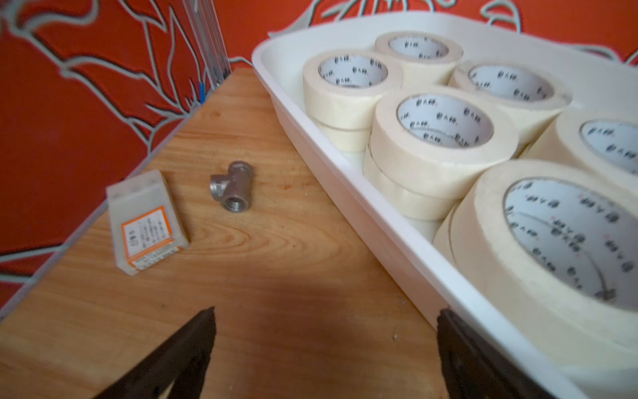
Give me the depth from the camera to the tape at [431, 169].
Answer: 17.2 cm.
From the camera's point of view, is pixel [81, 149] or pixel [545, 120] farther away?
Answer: Pixel [81, 149].
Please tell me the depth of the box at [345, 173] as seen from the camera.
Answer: 13.3 cm.
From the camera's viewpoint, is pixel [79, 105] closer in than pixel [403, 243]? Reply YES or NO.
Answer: NO.
